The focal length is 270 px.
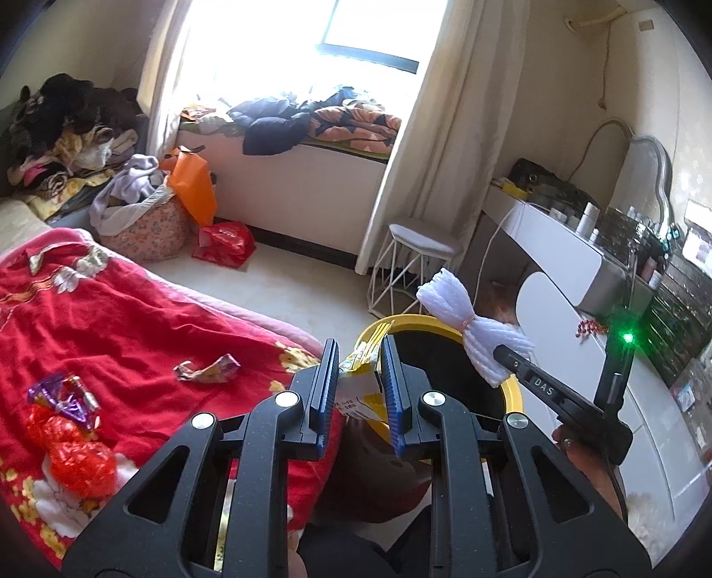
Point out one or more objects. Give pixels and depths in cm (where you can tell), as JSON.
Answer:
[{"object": "crumpled foil wrapper", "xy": [207, 369], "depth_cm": 26.2}, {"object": "red floral blanket", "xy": [111, 320]}, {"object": "red bag", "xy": [227, 242], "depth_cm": 133.5}, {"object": "yellow bin", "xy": [403, 321], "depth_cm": 44.5}, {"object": "white wire stool", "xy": [410, 271]}, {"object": "foam net", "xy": [463, 329]}]

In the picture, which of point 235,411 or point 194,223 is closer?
point 235,411

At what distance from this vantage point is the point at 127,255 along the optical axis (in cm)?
104.9

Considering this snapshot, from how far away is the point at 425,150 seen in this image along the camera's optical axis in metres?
1.130

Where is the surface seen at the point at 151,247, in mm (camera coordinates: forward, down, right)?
(1118, -181, -1054)

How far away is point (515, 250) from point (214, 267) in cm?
161.0

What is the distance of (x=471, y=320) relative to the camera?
0.966 feet

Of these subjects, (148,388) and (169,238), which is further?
(169,238)

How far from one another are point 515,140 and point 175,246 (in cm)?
188.9

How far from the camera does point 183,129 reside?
1.310m

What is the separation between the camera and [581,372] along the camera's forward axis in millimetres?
399

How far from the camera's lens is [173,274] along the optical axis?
1.164 metres

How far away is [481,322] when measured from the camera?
0.953 ft

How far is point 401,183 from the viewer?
1164 mm

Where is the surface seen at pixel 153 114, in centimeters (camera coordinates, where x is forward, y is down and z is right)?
(108.3, -103.0, -123.9)

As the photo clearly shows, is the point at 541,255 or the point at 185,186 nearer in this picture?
the point at 541,255

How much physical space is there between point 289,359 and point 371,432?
0.147 m

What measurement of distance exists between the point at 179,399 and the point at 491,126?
4.794 ft
